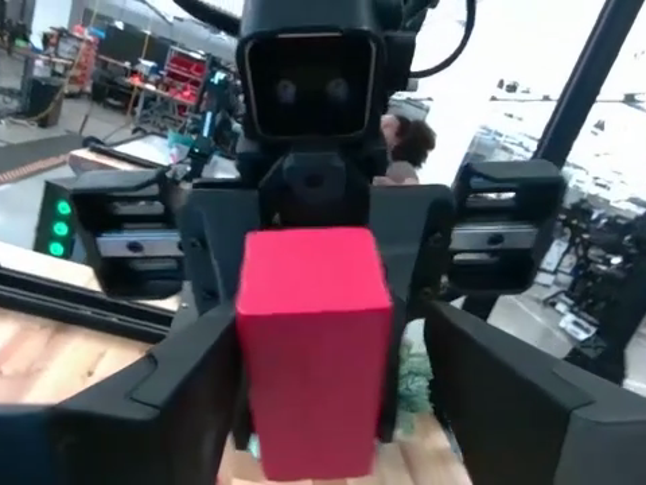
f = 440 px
Q: Measure how much further back the spot at pixel (415, 446) is relative to the spot at pixel (295, 345).
A: 237 mm
B: 494 mm
A: B
Q: Is the spot at pixel (49, 217) more distant from the camera than 3000 mm?
A: No
B: Yes
A: A
Q: What's the as-the-crow-flies distance from the spot at pixel (70, 354) to the spot at pixel (295, 345)?
A: 1138 mm
B: 531 mm
C: 2439 mm
D: 5227 mm
A: B
